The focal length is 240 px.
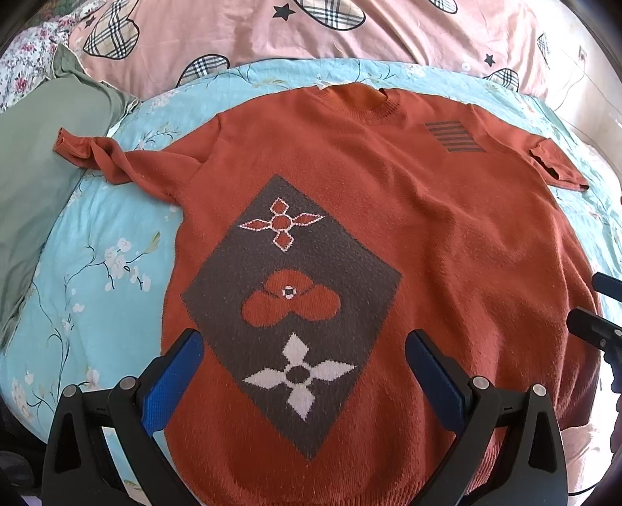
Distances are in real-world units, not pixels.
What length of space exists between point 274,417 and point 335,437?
42 millimetres

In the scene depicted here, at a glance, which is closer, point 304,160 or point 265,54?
point 304,160

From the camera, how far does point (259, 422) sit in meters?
0.130

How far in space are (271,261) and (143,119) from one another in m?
0.479

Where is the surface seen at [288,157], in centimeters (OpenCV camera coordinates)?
(-2.5, -10.9, 26.4)

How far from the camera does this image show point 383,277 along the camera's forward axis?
186mm

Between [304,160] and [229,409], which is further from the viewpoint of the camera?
[304,160]

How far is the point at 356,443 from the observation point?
12.0 cm

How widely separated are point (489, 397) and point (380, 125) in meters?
0.357

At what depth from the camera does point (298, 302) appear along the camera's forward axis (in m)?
0.178

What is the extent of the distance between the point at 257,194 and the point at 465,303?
0.697 ft

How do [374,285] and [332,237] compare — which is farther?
[332,237]

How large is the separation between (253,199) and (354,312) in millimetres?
146

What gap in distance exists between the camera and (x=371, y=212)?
22.4 centimetres

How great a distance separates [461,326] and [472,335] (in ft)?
0.038

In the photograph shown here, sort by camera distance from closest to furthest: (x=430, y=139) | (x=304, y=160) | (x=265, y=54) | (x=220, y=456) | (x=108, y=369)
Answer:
(x=220, y=456) → (x=108, y=369) → (x=304, y=160) → (x=430, y=139) → (x=265, y=54)

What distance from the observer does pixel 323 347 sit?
15.9 centimetres

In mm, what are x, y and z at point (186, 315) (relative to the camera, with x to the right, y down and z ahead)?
(-100, 50, 173)

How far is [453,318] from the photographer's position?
152 mm

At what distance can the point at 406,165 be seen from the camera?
266 millimetres

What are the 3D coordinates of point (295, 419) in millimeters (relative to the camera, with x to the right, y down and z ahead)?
(-9, 108, 131)

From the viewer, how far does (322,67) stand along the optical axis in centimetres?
41.8

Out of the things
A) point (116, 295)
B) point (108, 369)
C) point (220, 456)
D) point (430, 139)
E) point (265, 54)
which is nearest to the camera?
point (220, 456)
